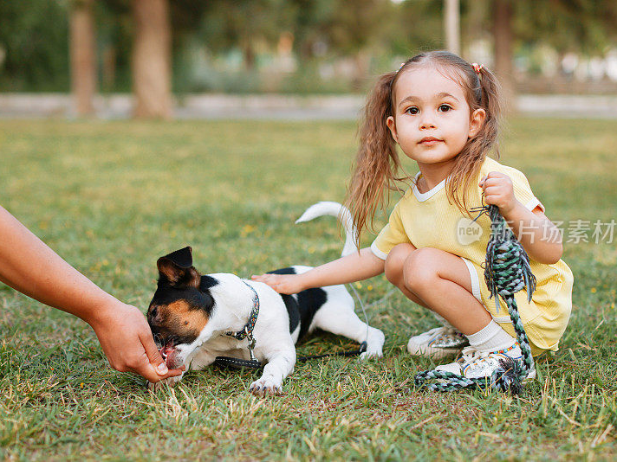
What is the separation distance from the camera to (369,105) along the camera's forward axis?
3046 millimetres

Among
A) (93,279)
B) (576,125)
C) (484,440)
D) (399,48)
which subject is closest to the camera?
(484,440)

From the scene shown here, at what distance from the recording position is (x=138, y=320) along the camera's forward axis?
98.0 inches

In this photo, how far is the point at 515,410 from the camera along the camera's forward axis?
2.52 m

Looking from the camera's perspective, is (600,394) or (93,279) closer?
(600,394)

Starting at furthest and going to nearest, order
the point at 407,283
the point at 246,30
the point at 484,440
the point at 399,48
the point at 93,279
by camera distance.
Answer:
the point at 399,48
the point at 246,30
the point at 93,279
the point at 407,283
the point at 484,440

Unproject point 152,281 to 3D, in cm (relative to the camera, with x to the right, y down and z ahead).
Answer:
(-102, 33, 428)

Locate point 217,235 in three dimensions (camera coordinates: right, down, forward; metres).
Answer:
(-0.76, 0.04, 5.47)

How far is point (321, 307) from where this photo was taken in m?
3.35

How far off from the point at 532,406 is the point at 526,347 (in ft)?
0.75

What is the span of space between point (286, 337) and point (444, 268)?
0.76m

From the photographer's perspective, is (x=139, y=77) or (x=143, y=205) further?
(x=139, y=77)

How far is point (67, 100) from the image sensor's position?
28.3 metres

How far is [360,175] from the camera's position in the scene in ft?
10.1

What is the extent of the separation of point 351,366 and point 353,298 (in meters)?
0.87

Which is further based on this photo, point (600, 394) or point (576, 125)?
point (576, 125)

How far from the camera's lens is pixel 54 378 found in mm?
2795

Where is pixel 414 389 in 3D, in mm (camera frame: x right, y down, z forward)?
(434, 650, 2707)

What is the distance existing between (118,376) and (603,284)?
3.08 m

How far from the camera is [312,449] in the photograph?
2182 mm

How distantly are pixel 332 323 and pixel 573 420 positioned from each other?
1284 mm

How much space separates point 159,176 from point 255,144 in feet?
16.4

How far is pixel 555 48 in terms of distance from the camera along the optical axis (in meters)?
40.7
